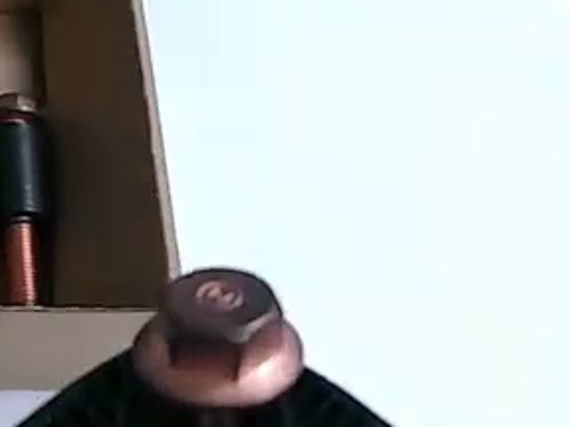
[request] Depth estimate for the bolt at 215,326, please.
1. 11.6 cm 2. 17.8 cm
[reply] 1.
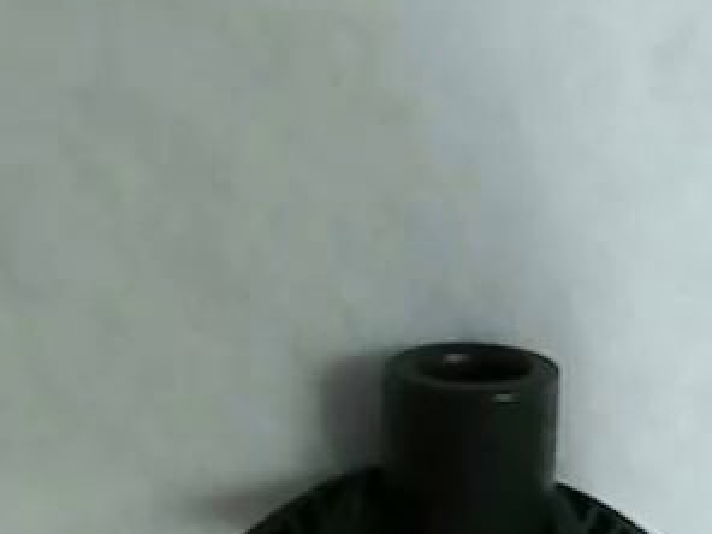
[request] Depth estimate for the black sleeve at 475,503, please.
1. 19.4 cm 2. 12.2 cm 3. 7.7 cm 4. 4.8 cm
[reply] 2.
